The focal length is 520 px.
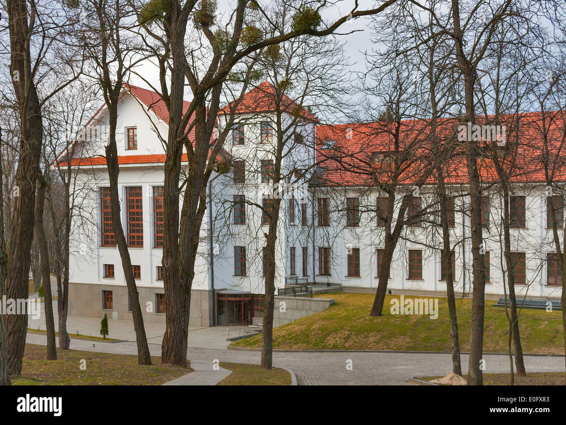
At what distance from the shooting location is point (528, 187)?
60.4 ft

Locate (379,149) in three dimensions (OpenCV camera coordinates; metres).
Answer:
(4.37, -2.83, 23.59)

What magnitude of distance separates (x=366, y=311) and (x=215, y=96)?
18.8 meters

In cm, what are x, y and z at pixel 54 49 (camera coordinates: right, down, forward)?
(-631, -450, 1446)

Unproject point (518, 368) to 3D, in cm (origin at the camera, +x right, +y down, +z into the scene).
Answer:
(790, 521, 1753)

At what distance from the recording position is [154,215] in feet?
140

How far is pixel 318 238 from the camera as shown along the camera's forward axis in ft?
128

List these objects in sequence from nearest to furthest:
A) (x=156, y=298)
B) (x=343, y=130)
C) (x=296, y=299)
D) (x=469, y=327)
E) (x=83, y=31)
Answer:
(x=83, y=31)
(x=343, y=130)
(x=469, y=327)
(x=296, y=299)
(x=156, y=298)

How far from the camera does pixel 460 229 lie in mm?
31620

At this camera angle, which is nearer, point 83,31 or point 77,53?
point 83,31

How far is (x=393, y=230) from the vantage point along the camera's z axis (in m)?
26.4

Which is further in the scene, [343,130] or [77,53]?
[343,130]

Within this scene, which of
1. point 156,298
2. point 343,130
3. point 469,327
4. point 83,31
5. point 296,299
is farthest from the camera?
point 156,298

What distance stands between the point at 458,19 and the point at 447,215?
7368 millimetres

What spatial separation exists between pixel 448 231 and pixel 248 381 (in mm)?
8358

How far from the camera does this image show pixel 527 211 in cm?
3374

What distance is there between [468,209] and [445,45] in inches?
156

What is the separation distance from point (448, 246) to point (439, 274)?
71.3ft

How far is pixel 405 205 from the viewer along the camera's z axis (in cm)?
1709

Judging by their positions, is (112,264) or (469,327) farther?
(112,264)

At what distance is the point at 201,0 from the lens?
15188 mm

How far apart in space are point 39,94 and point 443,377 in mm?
18537

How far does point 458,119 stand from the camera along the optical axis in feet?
41.9
